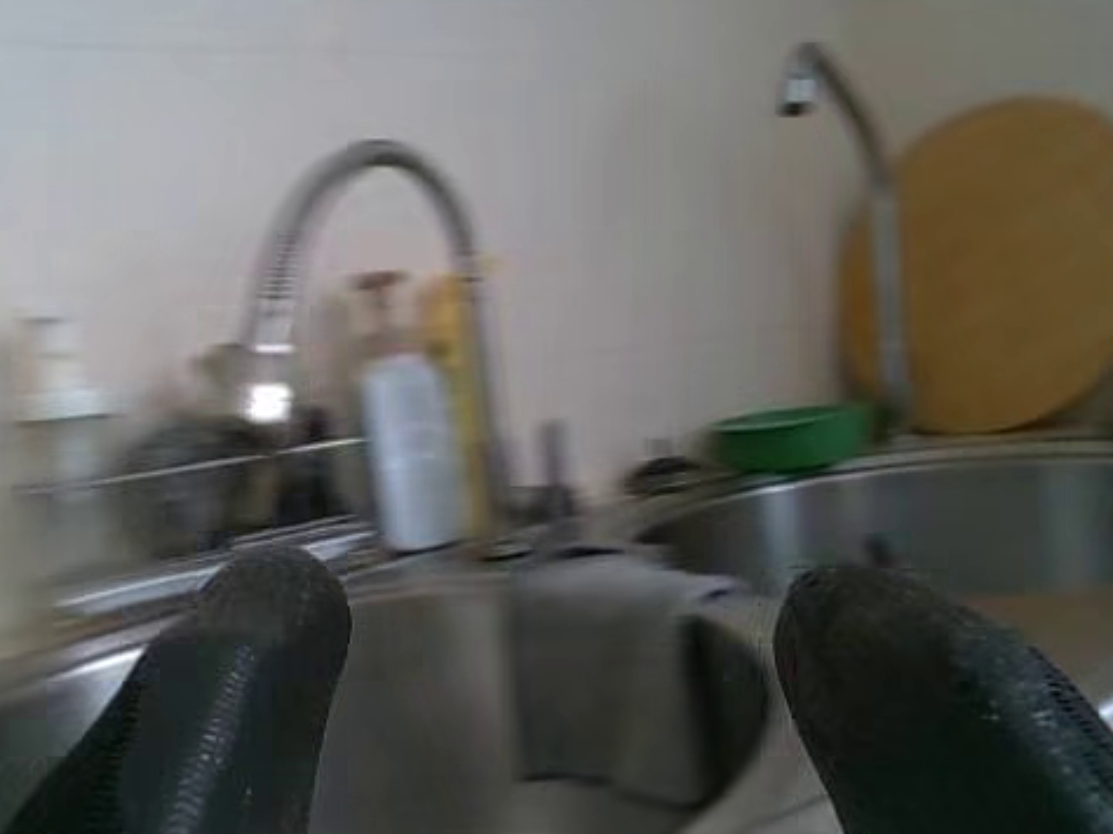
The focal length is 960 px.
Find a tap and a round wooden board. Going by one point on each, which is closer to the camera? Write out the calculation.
Tap: at (381, 156), depth ≈ 51.0 cm
Round wooden board: at (1015, 259), depth ≈ 83.7 cm
Comparison: 51.0 < 83.7
Closer to the camera: tap
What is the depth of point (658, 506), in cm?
74.8
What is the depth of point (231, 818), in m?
0.07
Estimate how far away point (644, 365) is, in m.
0.83
